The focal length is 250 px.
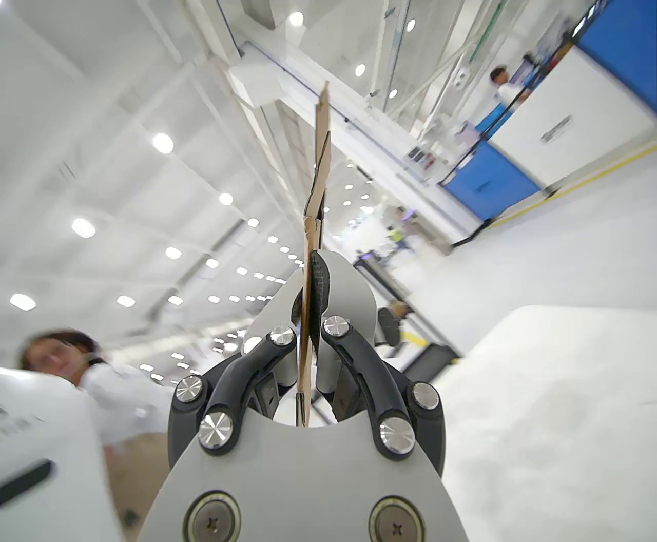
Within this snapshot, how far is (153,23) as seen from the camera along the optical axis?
86.08 inches

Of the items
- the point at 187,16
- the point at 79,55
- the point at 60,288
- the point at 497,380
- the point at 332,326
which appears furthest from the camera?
the point at 60,288

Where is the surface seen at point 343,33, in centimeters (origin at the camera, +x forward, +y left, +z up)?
(351.6, -42.7, 348.1)

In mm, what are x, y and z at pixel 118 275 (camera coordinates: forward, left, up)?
(3837, 3115, -193)

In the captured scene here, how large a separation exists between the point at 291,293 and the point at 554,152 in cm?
361.9

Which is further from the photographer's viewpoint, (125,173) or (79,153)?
(125,173)

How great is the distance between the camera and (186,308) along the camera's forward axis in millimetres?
5530

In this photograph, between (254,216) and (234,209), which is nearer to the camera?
(234,209)

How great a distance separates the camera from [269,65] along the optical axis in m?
2.845

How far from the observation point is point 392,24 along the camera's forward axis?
370.5 cm

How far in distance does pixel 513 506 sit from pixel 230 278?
641.8 cm

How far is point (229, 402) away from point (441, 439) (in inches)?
2.20

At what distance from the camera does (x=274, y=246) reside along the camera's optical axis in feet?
21.945

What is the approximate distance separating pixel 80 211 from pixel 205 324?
12.345 feet

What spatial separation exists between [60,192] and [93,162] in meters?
0.479

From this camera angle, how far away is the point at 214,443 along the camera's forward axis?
0.176ft

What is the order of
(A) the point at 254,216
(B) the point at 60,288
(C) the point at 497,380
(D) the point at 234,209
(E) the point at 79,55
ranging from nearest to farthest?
(C) the point at 497,380 → (E) the point at 79,55 → (B) the point at 60,288 → (D) the point at 234,209 → (A) the point at 254,216

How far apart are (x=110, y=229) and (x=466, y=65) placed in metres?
6.533

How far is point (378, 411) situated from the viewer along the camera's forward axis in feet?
0.204

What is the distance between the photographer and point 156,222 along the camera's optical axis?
378.2 cm

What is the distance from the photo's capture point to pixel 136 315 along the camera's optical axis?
15.088ft

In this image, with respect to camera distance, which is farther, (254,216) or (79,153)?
(254,216)

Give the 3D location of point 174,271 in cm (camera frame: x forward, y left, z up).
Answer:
(469.5, 270.4, -15.8)
